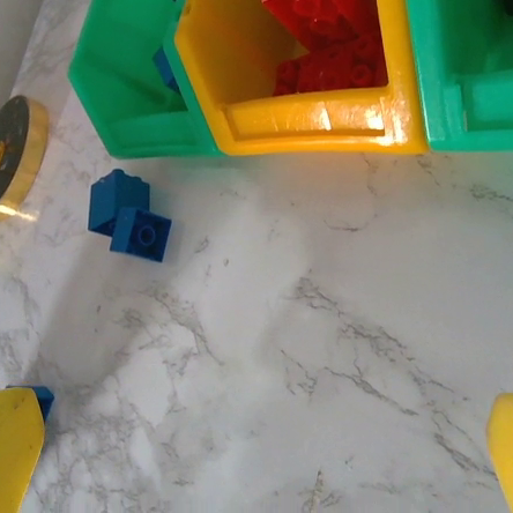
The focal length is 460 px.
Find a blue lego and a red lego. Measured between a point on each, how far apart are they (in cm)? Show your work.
Blue lego: pixel (119, 190), depth ≈ 32.6 cm
Red lego: pixel (317, 1), depth ≈ 21.5 cm
Offset across the image ≈ 15.0 cm
Depth offset = 32.6 − 21.5 = 11.1 cm
Distance = √(offset across the image² + depth offset²) = √(15.0² + 11.1²) = 18.7 cm
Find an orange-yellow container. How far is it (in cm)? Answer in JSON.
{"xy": [232, 44], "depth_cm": 24.8}
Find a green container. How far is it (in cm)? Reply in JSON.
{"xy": [507, 84], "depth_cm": 15.1}
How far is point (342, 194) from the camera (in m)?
0.239
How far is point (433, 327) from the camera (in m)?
0.193
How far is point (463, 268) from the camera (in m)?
0.191
